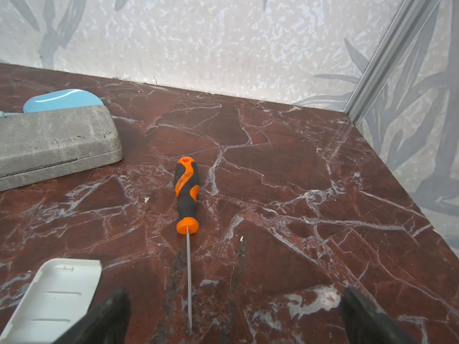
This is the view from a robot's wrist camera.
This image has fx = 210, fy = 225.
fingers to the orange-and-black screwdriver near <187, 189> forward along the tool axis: 122 mm
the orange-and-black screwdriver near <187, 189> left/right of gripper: left
